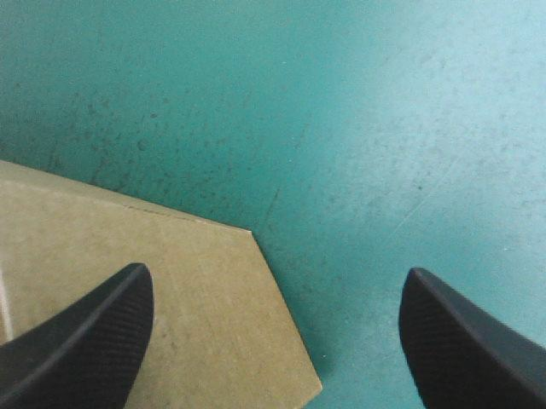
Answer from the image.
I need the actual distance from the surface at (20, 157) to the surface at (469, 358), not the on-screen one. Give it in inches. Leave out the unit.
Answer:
15.4
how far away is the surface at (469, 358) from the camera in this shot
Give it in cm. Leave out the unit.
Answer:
8.4
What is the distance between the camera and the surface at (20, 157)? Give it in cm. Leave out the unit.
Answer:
37.2
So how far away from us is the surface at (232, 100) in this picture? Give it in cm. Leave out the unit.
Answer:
29.2
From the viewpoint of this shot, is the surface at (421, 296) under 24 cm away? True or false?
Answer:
True
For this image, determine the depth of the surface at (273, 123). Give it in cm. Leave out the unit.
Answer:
27.9
